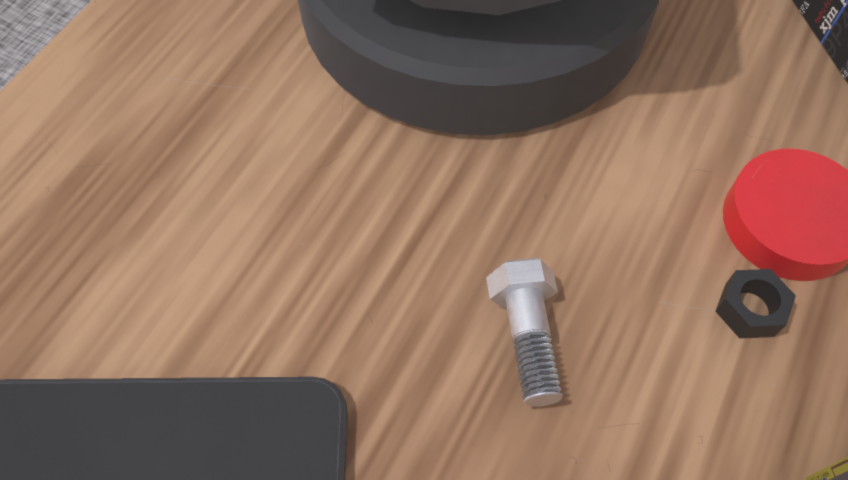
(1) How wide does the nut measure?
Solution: Just about 21 millimeters.
